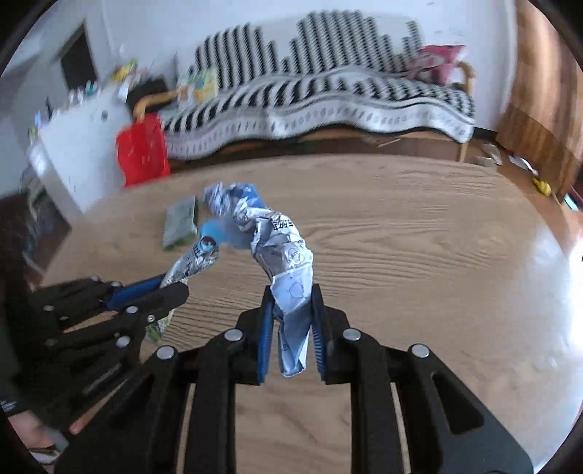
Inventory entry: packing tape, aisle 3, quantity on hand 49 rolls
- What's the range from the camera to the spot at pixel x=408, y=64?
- Judging by eye, the spot at pixel x=408, y=64 is 35.1 inches from the camera.
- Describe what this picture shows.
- A black two-fingered gripper is above a wooden table with a crumpled blue-and-white wrapper-like item between its fingers, and a bench draped in black-and-white patterned fabric stands in the background.
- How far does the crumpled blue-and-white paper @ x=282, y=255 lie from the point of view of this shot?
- The crumpled blue-and-white paper @ x=282, y=255 has a depth from the camera of 4.6 inches.
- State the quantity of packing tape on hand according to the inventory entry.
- The entry lists 49 rolls of packing tape on hand.
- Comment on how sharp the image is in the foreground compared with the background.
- The gripper fingers and the crumpled item between them are fairly sharp, while the background is blurry.
